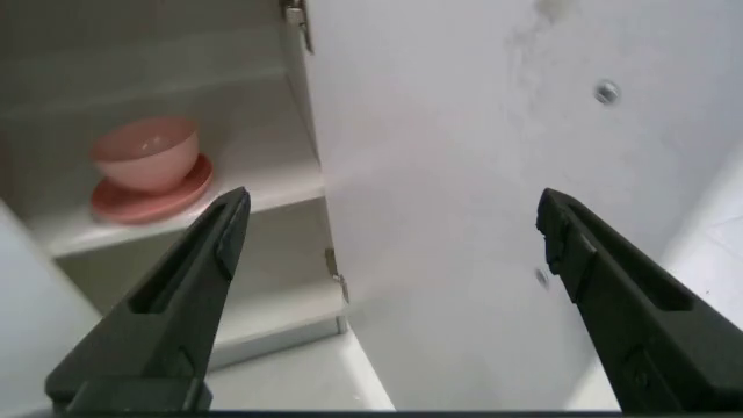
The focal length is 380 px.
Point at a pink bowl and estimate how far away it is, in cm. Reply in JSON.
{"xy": [128, 151], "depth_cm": 56.7}
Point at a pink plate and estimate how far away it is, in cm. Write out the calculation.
Location: (124, 207)
Edges: (92, 209), (210, 179)
Apparent span = √((210 − 92)² + (209 − 179)²) = 122 px
Physical span ≈ 16.0 cm
Distance from the camera = focal length × physical span / apparent span = 380 × 16.0 / 122 = 49.8 cm
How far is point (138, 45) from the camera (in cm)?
77.2
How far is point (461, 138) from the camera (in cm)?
21.4
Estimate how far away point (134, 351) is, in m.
0.067
